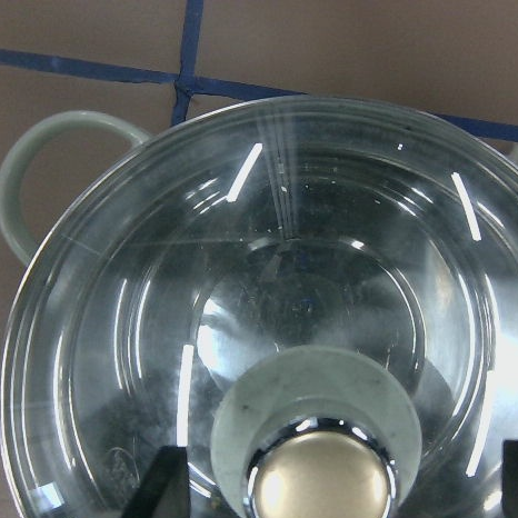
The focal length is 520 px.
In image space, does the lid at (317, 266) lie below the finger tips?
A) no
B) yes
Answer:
A
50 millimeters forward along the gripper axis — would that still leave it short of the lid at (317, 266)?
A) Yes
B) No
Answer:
A
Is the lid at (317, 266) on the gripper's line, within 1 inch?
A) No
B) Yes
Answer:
A
